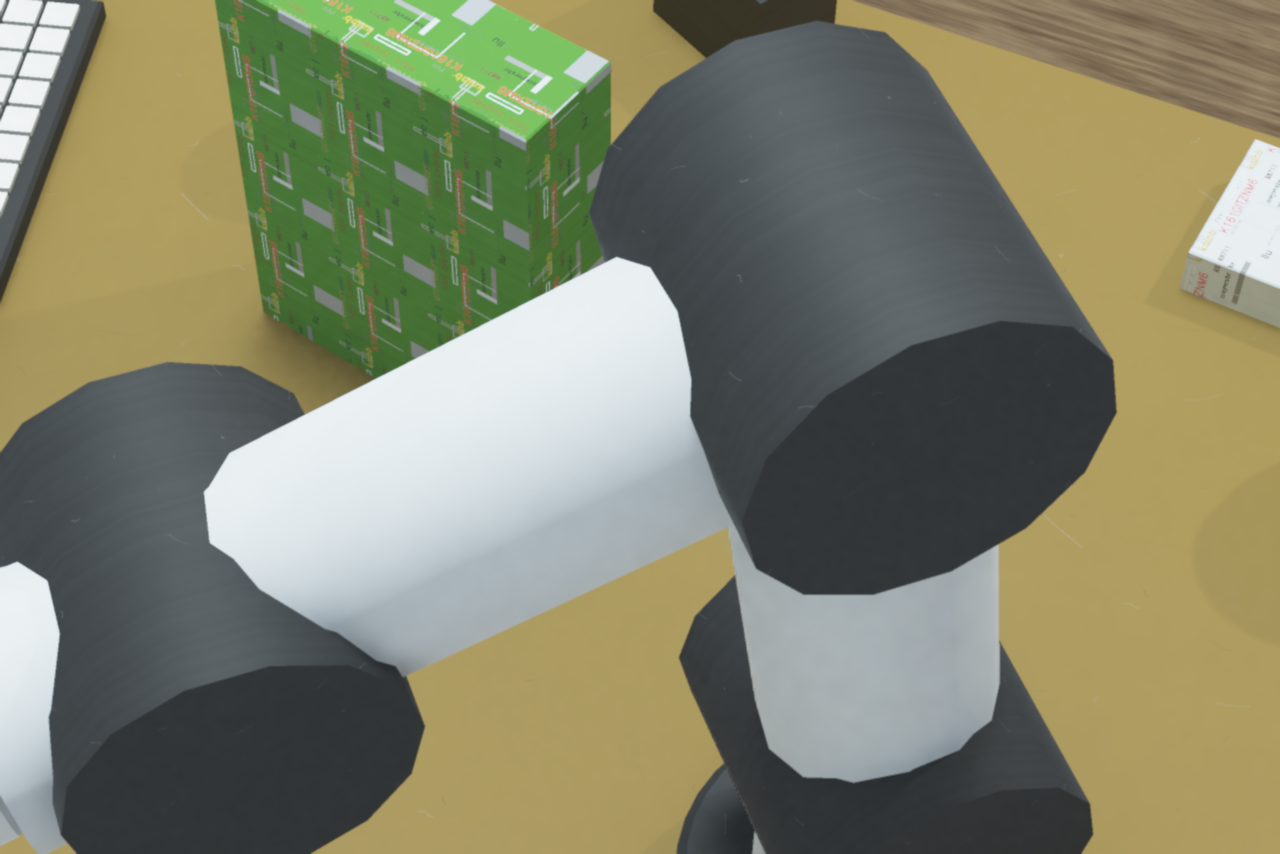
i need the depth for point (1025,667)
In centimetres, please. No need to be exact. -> 107
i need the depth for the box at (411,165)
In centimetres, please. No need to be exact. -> 103
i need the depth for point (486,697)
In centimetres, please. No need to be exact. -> 105
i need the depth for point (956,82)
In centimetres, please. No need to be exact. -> 129
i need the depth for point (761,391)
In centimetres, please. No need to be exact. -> 64
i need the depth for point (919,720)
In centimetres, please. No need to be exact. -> 81
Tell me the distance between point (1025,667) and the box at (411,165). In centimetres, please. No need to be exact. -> 33
